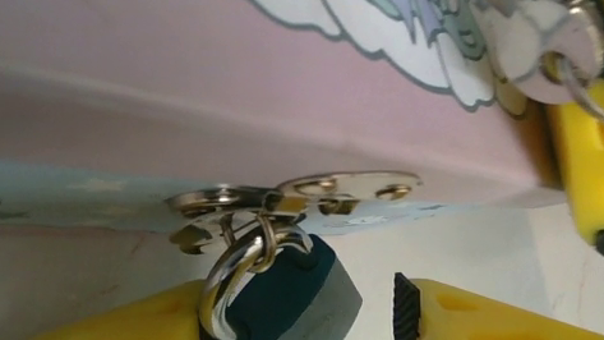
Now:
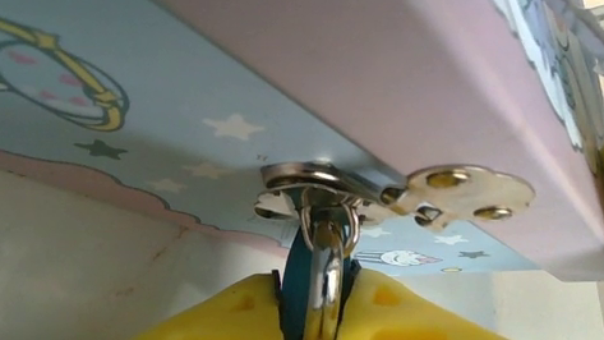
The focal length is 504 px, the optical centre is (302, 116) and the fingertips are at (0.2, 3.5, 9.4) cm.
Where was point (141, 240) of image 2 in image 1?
[113, 250]
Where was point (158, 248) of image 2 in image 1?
[132, 248]
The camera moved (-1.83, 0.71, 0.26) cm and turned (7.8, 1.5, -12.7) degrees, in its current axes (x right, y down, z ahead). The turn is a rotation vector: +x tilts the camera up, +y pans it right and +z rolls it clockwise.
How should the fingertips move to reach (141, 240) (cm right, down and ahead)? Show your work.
Same point in image 1: (113, 250)
Lens distortion: small
Corrected for the turn = (113, 250) rotated by (-7.8, -1.5, 12.7) degrees = (56, 278)
Shift in x = 56 − 141 = -85 px
Pixels from centre = 56 − 302 = -246 px
Depth = (focal length × move right − pixels from centre × move ahead) ÷ shift = (504 × (-1.83) − (-246) × 0.26) ÷ (-85) = (-922.32 − (-63.96)) ÷ (-85) = -858.36 ÷ (-85) = 10.1 cm
Right of the camera = (x − centre x) × depth ÷ focal length = (141 − 302) × 10.1 ÷ 504 = -3.2 cm
Down from the camera = (y − centre y) × depth ÷ focal length = (240 − 116) × 10.1 ÷ 504 = 2.5 cm
Offset = (right, down, depth) − fingertips = (-3.2, 2.5, 10.1) − (0.2, 3.5, 9.4) = (-3.4, -1.0, 0.7) cm
If I closed now, would that point be between the fingertips? maybe
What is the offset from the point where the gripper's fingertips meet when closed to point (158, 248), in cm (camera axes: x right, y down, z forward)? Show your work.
Same point in image 1: (132, 248)
Lens distortion: small
Corrected for the turn = (132, 248) rotated by (-7.8, -1.5, 12.7) degrees = (76, 280)
Shift in x = 76 − 158 = -82 px
Pixels from centre = 76 − 302 = -226 px
Depth = (focal length × move right − pixels from centre × move ahead) ÷ shift = (504 × (-1.83) − (-226) × 0.26) ÷ (-82) = (-922.32 − (-58.76)) ÷ (-82) = -863.56 ÷ (-82) = 10.5 cm
Right of the camera = (x − centre x) × depth ÷ focal length = (158 − 302) × 10.5 ÷ 504 = -3.0 cm
Down from the camera = (y − centre y) × depth ÷ focal length = (248 − 116) × 10.5 ÷ 504 = 2.8 cm
Offset = (right, down, depth) − fingertips = (-3.0, 2.8, 10.5) − (0.2, 3.5, 9.4) = (-3.2, -0.7, 1.1) cm
If I closed now, would that point be between the fingertips? maybe
